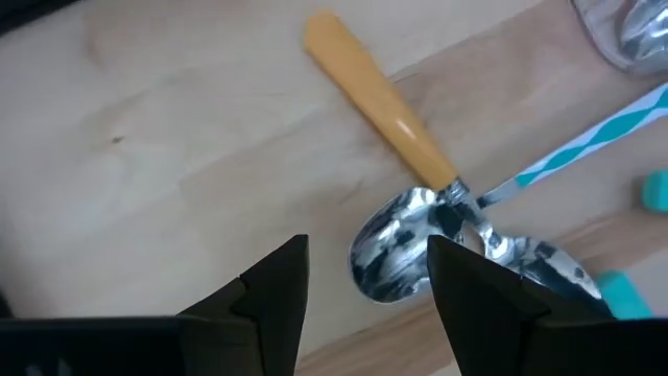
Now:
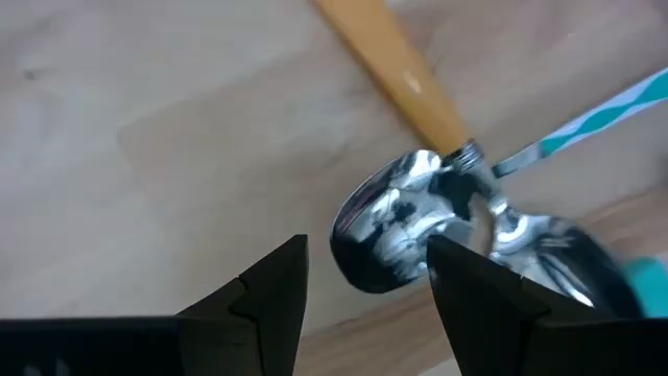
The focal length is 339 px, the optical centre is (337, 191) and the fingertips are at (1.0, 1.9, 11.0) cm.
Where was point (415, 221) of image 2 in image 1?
[414, 245]
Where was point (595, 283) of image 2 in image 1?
[571, 293]
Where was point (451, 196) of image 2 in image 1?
[445, 225]
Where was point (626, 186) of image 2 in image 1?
[592, 212]
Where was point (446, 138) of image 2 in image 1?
[438, 177]
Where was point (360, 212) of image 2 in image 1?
[370, 239]
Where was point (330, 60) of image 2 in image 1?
[342, 118]
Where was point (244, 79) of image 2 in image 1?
[275, 136]
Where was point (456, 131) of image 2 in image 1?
[446, 170]
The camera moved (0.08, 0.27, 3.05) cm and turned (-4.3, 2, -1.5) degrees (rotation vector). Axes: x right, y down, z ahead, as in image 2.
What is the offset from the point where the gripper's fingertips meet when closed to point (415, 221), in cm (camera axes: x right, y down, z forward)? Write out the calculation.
In image 1: (414, 245)
Lens distortion: small
With the camera's turn undone = (414, 245) rotated by (4.3, -2, 1.5) degrees = (400, 221)
Parallax in x = 400 - 415 = -15 px
Pixels from centre = 400 - 337 = 63 px
Depth = (focal length · move right - pixels from centre · move ahead) / parallax = (339 · 0.08 - 63 · 3.05) / (-15) = (27.12 - 192.15) / (-15) = -165.03 / (-15) = 11.0 cm
Right of the camera = (x - centre x) · depth / focal length = (415 - 337) · 11.0 / 339 = 2.5 cm
Down from the camera = (y - centre y) · depth / focal length = (221 - 191) · 11.0 / 339 = 1.0 cm
Offset = (right, down, depth) - fingertips = (2.5, 1.0, 11.0) - (1.0, 1.9, 11.0) = (1.5, -0.9, 0.0) cm
If I closed now, would that point be between the fingertips? yes
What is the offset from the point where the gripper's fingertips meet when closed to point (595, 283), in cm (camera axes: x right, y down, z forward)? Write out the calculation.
In image 1: (571, 293)
Lens distortion: small
With the camera's turn undone = (571, 293) rotated by (4.3, -2, 1.5) degrees = (547, 269)
Parallax in x = 547 - 595 = -48 px
Pixels from centre = 547 - 337 = 210 px
Depth = (focal length · move right - pixels from centre · move ahead) / parallax = (339 · 0.08 - 210 · 3.05) / (-48) = (27.12 - 640.5) / (-48) = -613.38 / (-48) = 12.8 cm
Right of the camera ≈ 9.9 cm
Down from the camera ≈ 3.5 cm
Offset = (right, down, depth) - fingertips = (9.9, 3.5, 12.8) - (1.0, 1.9, 11.0) = (8.9, 1.6, 1.8) cm
If I closed now, would that point be between the fingertips? no
